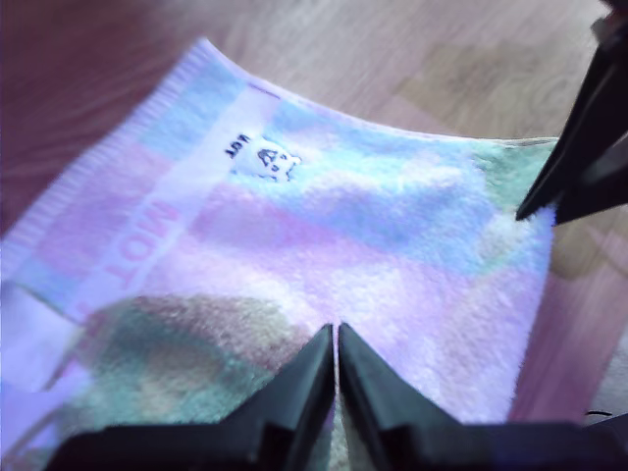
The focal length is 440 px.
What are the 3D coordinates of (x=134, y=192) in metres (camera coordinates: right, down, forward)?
(-0.089, -0.023, 0.212)

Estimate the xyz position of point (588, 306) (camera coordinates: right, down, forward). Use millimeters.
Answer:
(138, 34, 230)

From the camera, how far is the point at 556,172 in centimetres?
18.7

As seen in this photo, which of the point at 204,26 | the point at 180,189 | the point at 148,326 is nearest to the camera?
the point at 148,326

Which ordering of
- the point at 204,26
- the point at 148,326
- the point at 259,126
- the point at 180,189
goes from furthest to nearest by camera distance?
the point at 204,26, the point at 259,126, the point at 180,189, the point at 148,326

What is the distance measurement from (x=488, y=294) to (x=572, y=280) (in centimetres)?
6.1

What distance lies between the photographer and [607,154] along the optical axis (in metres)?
0.191

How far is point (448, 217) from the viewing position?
8.82 inches

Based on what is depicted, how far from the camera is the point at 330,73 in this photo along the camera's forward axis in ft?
0.922

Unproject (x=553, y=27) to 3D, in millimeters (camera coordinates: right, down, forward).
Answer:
(171, -156, 327)

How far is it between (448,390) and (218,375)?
3.86 inches

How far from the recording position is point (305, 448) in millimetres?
84

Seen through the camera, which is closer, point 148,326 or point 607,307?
point 148,326

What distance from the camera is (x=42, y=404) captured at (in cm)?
17.3

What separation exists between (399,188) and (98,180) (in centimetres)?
14.8

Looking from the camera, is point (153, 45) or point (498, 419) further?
point (153, 45)

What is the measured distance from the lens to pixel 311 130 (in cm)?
25.0

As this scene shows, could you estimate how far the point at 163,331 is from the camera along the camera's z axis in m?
0.187

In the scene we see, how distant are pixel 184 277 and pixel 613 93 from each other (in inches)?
7.17

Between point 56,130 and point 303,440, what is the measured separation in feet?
0.756

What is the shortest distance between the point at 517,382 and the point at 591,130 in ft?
0.376

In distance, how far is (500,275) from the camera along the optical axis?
8.30 inches
